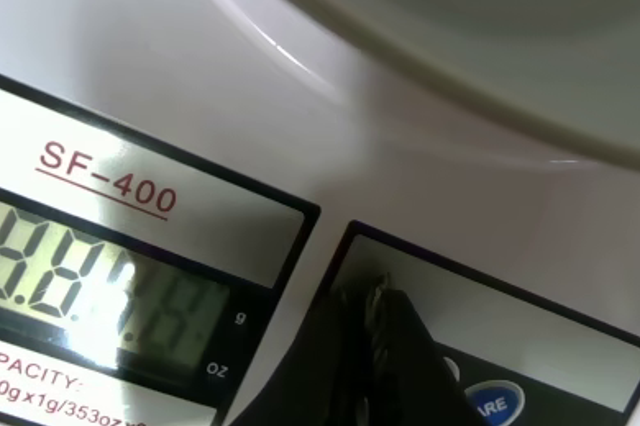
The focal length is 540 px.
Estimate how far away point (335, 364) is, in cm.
6.8
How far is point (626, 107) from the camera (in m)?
0.095
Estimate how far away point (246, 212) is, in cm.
9.0
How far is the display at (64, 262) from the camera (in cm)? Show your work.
Real size ≈ 1.7 cm
Edge pixels: (41, 322), (77, 230)
Apparent size = √((77 − 41)² + (322 − 230)²) = 99 px
Depth = focal length × real size ÷ apparent size = 540 × 1.7 ÷ 99 = 9.3 cm
